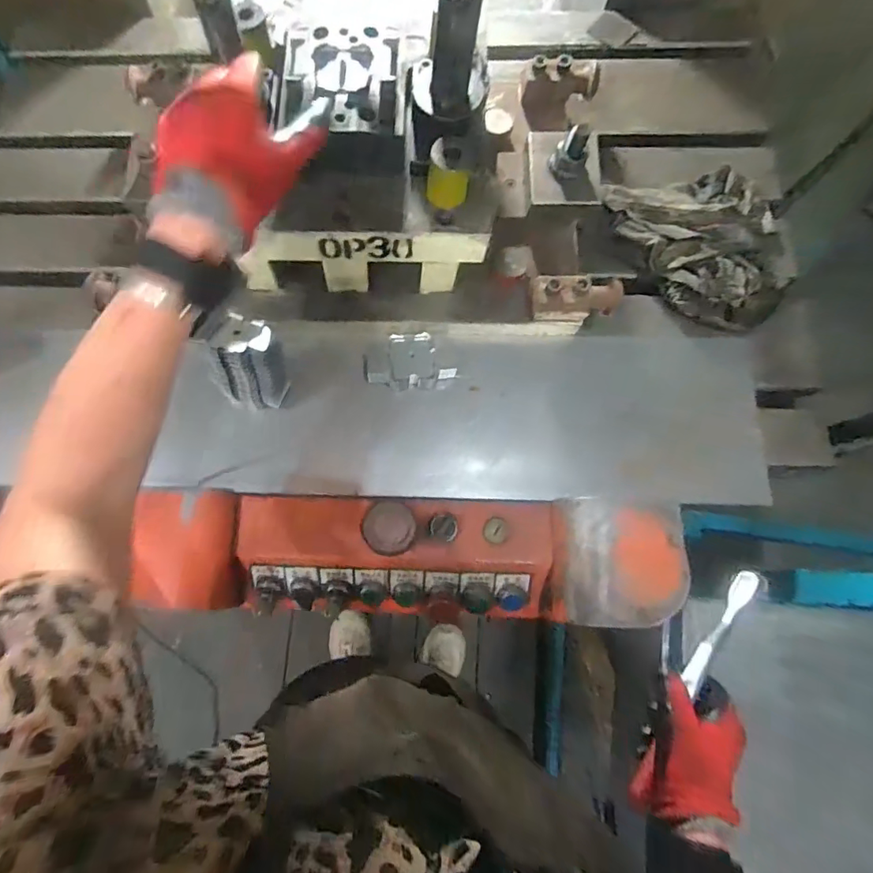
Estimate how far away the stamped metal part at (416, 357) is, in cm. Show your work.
Edges: (363, 376), (457, 368)
Real size ≈ 11.1 cm
Size in the image = √((457 - 363)² + (376 - 368)²) = 94 px
Focal length ≈ 510 px
Distance = focal length × real size / size in the image = 510 × 11.1 / 94 = 60.2 cm
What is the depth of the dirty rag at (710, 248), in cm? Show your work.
Edges: (613, 233), (785, 233)
Real size ≈ 20.8 cm
Size in the image = 785 - 613 = 172 px
Distance = focal length × real size / size in the image = 510 × 20.8 / 172 = 61.7 cm
